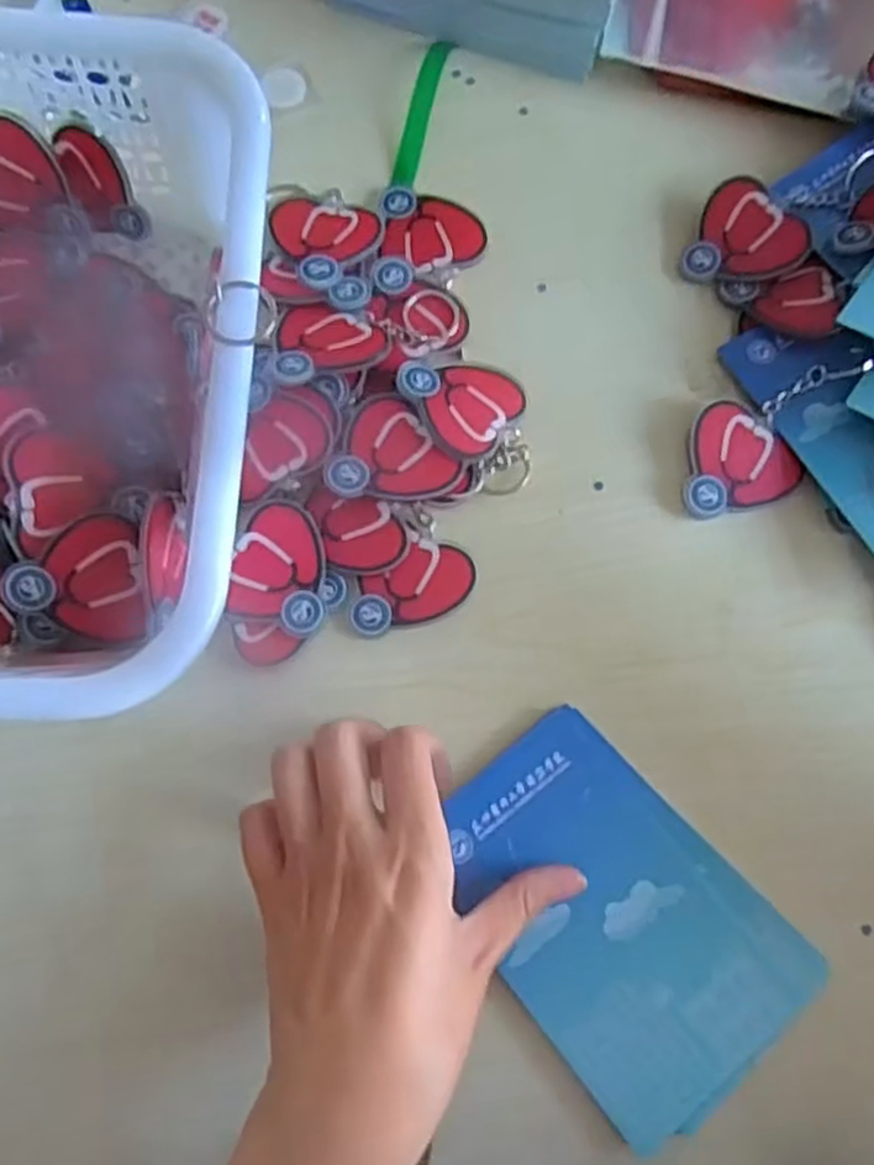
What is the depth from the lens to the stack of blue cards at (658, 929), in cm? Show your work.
Edges: (464, 782), (743, 1075)
True size across the view: about 15.2 cm
Apparent size = sqrt((743 - 464)^2 + (1075 - 782)^2) = 405 px
Focal length: about 860 px
Depth = focal length * true size / apparent size = 860 * 15.2 / 405 = 32.3 cm
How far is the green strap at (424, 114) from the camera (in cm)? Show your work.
Edges: (440, 42), (399, 186)
True size across the view: about 7.2 cm
Apparent size = sqrt((440 - 399)^2 + (186 - 42)^2) = 150 px
Depth = focal length * true size / apparent size = 860 * 7.2 / 150 = 41.3 cm
